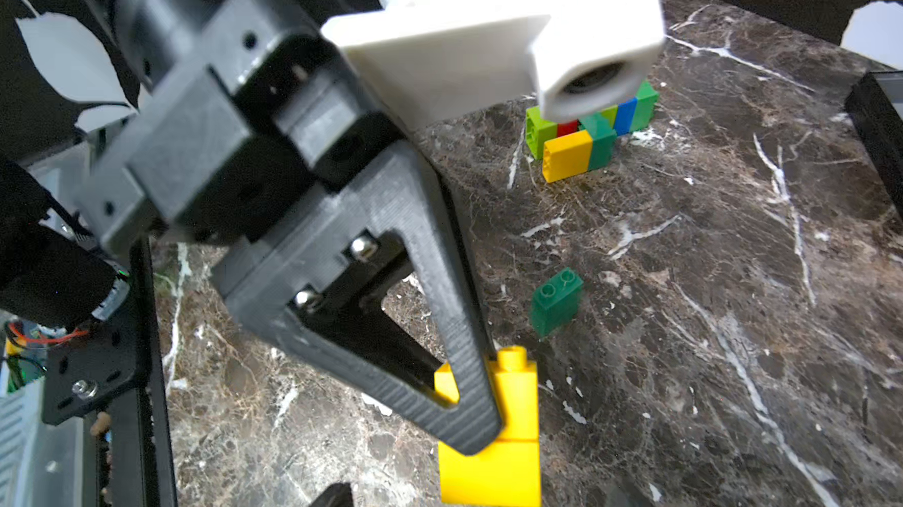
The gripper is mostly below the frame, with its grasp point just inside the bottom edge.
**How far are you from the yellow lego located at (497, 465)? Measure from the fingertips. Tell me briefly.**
0.014 meters, roughly.

